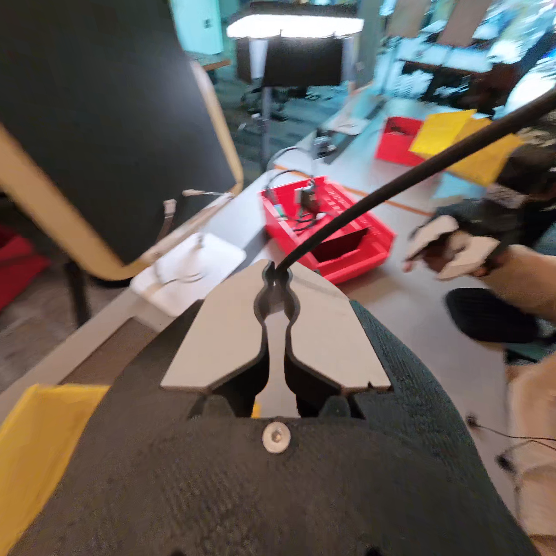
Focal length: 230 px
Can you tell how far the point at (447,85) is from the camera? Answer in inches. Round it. 88
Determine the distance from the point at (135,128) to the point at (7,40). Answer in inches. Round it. 5
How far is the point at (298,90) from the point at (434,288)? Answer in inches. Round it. 171
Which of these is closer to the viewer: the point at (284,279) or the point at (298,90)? point at (284,279)
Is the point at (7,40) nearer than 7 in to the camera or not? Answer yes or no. No.
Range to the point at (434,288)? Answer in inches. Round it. 22
